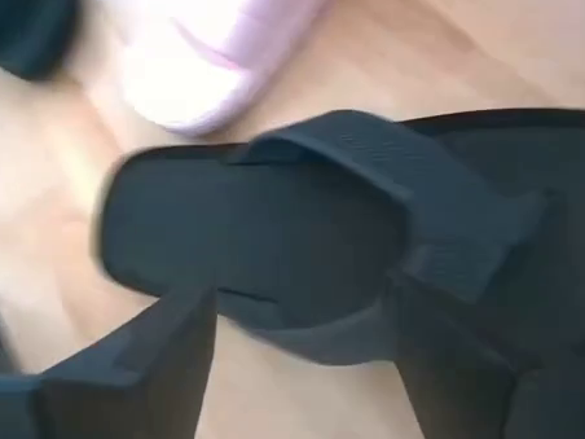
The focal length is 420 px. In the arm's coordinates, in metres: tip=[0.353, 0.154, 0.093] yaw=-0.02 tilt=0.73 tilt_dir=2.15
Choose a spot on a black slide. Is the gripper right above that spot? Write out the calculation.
Black slide: at (511, 206)
Spot straight below the gripper: (386, 295)
Offset right in the picture ≈ 0.055 m
Offset up in the picture ≈ 0.033 m
Picture right, in the arm's axes = (cos(yaw), sin(yaw)) = (cos(-0.02), sin(-0.02)) = (1.000, -0.020)
Picture up, in the arm's axes = (-sin(yaw), cos(yaw)) = (0.020, 1.000)
Move = offset right × picture right + offset up × picture up = 0.055 × (1.000, -0.020) + 0.033 × (0.020, 1.000) = (0.056, 0.032) m
Target = tip + move = (0.353, 0.154) + (0.056, 0.032) = (0.409, 0.186) m
Distance to move = √(0.056² + 0.032²) = 0.064 m
Lined up (within 0.02 m)? 0.064 ≥ 0.02, so no
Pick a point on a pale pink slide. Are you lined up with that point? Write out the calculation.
Pale pink slide: at (207, 52)
Spot straight below the gripper: (386, 295)
Offset right in the picture ≈ -0.083 m
Offset up in the picture ≈ 0.132 m
Picture right, in the arm's axes = (cos(yaw), sin(yaw)) = (cos(-0.02), sin(-0.02)) = (1.000, -0.020)
Picture up, in the arm's axes = (-sin(yaw), cos(yaw)) = (0.020, 1.000)
Move = offset right × picture right + offset up × picture up = -0.083 × (1.000, -0.020) + 0.132 × (0.020, 1.000) = (-0.080, 0.134) m
Target = tip + move = (0.353, 0.154) + (-0.080, 0.134) = (0.273, 0.288) m
Distance to move = √((-0.080)² + 0.134²) = 0.156 m
Lined up (within 0.02 m)? 0.156 ≥ 0.02, so no
